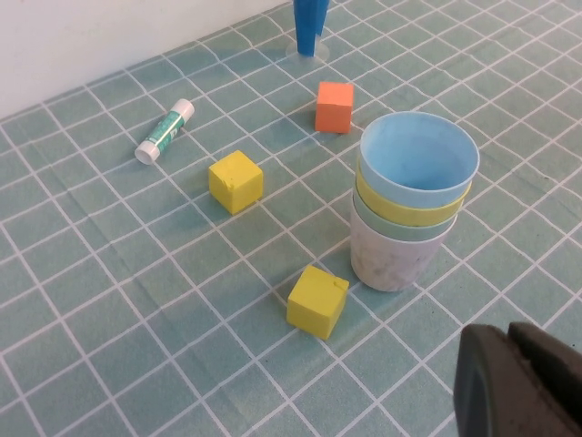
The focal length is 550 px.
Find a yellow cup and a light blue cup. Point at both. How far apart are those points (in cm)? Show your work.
Yellow cup: at (401, 214), depth ≈ 35.5 cm
Light blue cup: at (419, 159), depth ≈ 39.2 cm
Gap across the image ≈ 4.4 cm
Depth gap = 39.2 − 35.5 = 3.7 cm
Total distance = √(gap across the image² + depth gap²) = √(4.4² + 3.7²) = 5.7 cm
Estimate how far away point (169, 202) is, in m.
0.505
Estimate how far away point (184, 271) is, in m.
0.458
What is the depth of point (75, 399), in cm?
38.9
